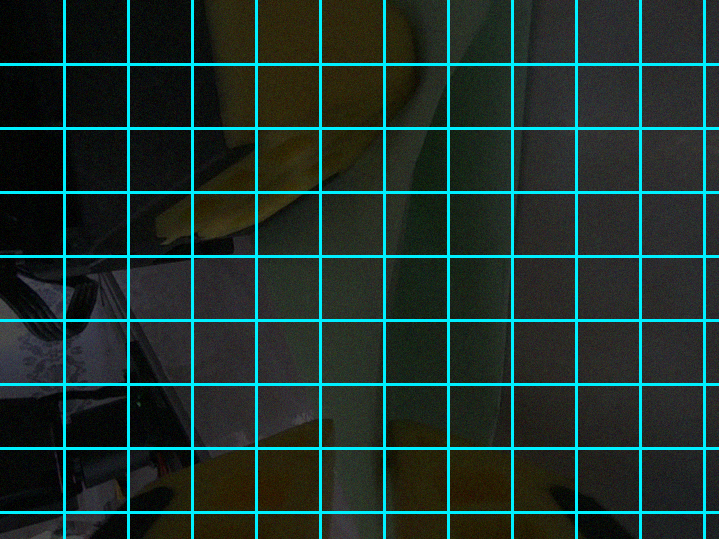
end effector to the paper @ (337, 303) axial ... 4.2 cm.
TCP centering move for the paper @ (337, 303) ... 0.7 cm left / 0.9 cm up.
